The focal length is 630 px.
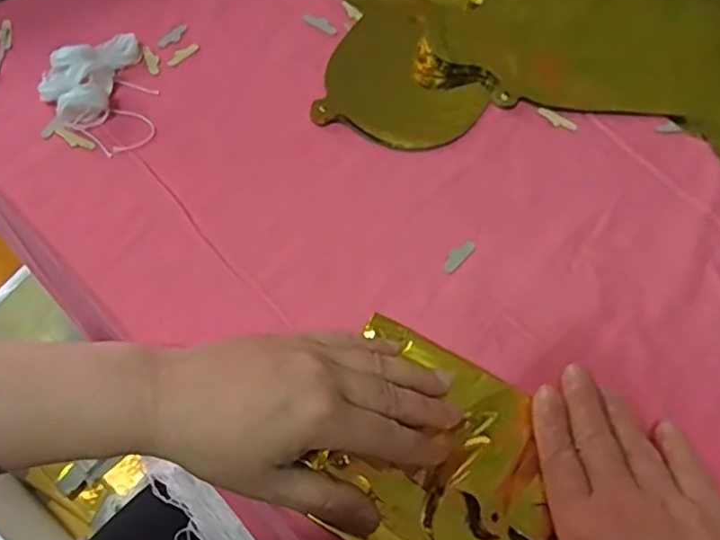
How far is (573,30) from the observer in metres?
0.492

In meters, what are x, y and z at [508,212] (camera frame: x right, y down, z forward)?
(0.087, -0.033, 0.421)

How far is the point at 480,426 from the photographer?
337mm

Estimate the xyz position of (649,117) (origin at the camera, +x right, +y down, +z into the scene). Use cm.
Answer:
(18.7, -9.8, 47.9)

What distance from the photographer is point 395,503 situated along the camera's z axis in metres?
0.306

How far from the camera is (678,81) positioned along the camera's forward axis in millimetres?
490

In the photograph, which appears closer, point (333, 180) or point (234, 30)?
point (333, 180)

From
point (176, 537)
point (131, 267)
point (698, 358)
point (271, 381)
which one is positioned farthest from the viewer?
point (176, 537)

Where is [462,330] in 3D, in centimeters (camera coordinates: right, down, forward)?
(5.5, 3.6, 37.2)

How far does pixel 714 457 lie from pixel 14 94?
45.8 cm

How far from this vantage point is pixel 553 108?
470 mm

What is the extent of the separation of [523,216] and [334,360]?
178 millimetres

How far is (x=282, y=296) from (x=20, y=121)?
0.205 meters

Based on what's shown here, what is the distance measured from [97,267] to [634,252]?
0.320 meters

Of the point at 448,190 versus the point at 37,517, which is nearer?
the point at 448,190

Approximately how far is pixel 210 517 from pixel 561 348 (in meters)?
0.270

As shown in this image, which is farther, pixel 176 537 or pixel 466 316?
pixel 176 537

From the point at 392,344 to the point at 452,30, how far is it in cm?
23.9

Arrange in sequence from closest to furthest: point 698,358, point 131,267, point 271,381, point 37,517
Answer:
point 271,381 → point 131,267 → point 698,358 → point 37,517

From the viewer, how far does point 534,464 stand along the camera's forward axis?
33.3cm

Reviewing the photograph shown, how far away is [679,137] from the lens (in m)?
0.472

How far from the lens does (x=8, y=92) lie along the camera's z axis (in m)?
0.393

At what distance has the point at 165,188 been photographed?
382 mm
